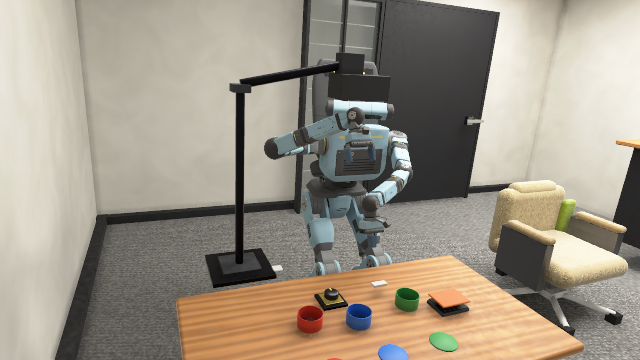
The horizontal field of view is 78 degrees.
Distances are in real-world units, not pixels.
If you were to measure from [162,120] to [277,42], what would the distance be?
1375 mm

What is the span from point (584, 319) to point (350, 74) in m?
2.562

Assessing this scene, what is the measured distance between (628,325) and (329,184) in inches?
91.50

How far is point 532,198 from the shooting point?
2957 millimetres

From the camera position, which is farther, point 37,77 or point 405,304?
point 37,77

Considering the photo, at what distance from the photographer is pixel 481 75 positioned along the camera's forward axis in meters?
4.840

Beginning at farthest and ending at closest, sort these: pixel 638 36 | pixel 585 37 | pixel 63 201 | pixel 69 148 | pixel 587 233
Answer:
1. pixel 585 37
2. pixel 638 36
3. pixel 587 233
4. pixel 69 148
5. pixel 63 201

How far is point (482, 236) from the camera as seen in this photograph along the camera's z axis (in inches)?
161.61

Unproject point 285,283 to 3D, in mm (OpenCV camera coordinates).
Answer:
(-142, 425, 1627)

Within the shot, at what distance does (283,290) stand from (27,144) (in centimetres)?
136.9

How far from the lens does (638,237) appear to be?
3.499 meters

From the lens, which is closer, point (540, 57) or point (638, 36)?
point (638, 36)

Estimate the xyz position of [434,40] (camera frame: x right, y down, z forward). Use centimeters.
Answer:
(128.4, -156.5, 444.6)

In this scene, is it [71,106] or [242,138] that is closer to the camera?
[242,138]

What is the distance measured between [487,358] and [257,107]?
3364 millimetres

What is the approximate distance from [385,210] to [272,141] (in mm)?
3139

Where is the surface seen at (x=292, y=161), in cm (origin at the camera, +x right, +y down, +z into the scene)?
(-30.9, -20.8, 445.2)

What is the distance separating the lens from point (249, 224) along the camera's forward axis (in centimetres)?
402.7

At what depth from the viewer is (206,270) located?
3113 mm

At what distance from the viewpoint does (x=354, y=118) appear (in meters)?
1.565

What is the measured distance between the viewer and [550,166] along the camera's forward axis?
18.387 ft

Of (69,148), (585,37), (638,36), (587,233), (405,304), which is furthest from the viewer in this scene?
(585,37)

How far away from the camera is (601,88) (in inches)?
193.55
